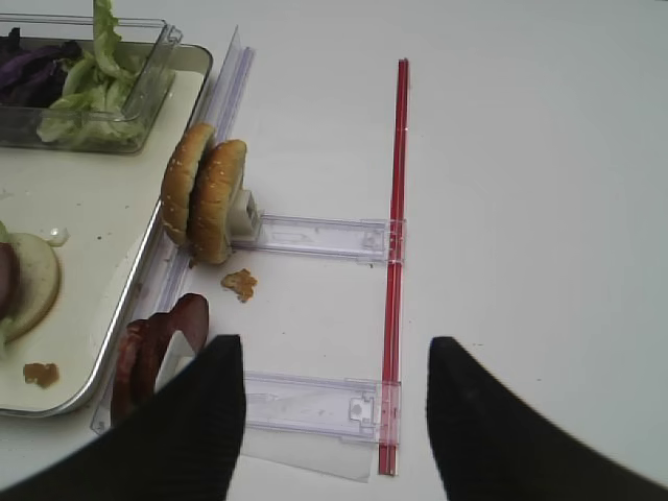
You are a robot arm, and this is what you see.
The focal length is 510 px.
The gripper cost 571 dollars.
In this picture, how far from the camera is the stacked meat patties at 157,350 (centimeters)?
27.8
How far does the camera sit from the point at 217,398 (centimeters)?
9.7
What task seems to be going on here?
Assembling a burger
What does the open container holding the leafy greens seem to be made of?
Clear plastic
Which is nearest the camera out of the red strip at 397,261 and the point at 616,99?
red strip at 397,261
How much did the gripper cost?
571 dollars
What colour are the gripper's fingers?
Black
